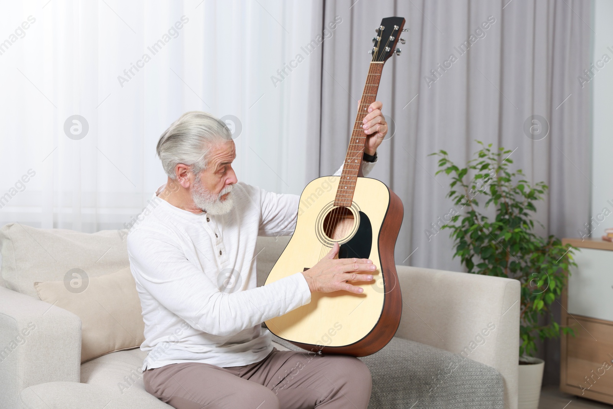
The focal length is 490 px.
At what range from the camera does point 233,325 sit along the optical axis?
1.08 metres

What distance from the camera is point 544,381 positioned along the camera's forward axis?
298cm

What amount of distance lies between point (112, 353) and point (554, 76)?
2.94 meters

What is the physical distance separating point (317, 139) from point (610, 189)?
1.93 m

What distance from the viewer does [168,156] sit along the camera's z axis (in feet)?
4.18

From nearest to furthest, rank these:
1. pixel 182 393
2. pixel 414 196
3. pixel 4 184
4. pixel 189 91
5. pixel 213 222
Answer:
pixel 182 393 < pixel 213 222 < pixel 4 184 < pixel 189 91 < pixel 414 196

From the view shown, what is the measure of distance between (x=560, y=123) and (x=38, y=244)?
9.61 ft

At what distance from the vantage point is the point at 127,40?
2010 mm

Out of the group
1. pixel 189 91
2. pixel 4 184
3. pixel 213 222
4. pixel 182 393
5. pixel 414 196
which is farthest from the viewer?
pixel 414 196

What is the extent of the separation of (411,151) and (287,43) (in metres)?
0.87

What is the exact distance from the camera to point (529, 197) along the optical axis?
2.45m

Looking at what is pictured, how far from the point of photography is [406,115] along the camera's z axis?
8.76ft

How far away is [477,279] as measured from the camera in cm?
174

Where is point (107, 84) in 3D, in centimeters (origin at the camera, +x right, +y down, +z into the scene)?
(-80, -48, 198)

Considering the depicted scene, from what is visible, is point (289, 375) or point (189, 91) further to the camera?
point (189, 91)

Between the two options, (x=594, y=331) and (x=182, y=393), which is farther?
(x=594, y=331)

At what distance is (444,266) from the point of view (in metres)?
2.74

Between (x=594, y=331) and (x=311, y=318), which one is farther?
(x=594, y=331)

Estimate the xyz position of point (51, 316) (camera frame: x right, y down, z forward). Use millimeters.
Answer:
(-621, 272, 1201)

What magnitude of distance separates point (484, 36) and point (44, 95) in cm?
232

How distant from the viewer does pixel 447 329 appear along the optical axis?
1.77 metres

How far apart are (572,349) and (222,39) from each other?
2.34 metres

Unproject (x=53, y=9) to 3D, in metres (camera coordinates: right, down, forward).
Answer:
(-0.96, -0.74, 1.88)
